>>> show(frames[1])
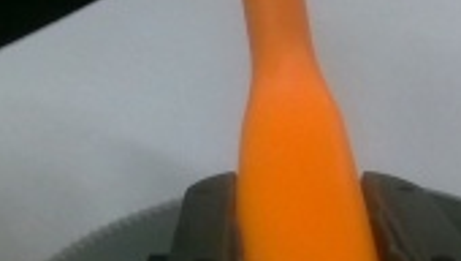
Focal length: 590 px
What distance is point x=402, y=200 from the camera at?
3.7 in

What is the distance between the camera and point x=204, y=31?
13.4 in

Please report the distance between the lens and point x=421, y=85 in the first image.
10.0 in

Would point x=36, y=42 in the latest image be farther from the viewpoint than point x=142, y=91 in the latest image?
Yes

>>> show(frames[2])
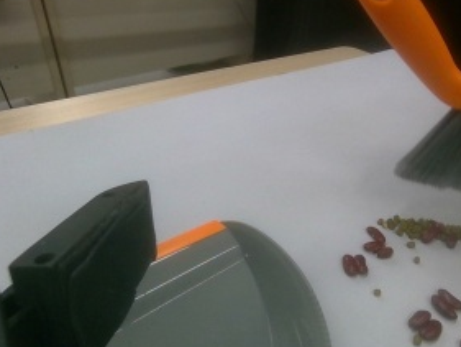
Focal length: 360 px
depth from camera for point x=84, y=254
2.7 in

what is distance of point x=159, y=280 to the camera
8.3 in

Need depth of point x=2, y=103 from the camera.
50.7 in

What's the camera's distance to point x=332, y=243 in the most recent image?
9.5 in

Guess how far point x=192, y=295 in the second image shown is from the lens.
8.0 in

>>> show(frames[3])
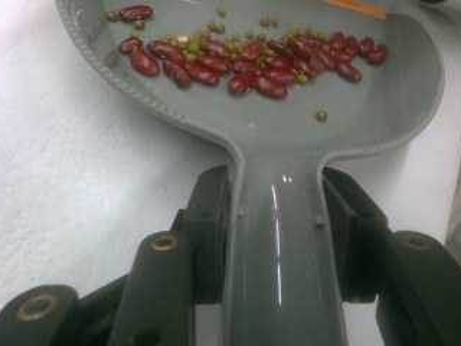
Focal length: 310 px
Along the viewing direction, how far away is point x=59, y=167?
4.6 in

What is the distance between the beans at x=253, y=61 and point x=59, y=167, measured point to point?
4.0 in

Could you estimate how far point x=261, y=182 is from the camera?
3.7 in

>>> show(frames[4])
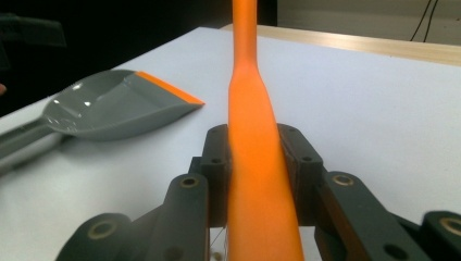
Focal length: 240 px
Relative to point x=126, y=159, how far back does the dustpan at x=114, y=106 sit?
3.3 in

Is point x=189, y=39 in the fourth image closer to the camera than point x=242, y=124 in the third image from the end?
No

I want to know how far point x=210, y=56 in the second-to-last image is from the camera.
5.8 in

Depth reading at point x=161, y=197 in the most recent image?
7.5 in

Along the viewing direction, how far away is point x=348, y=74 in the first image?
10.7 in

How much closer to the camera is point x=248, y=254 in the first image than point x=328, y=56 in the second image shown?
22.0 in

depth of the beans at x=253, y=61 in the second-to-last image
6.2 in

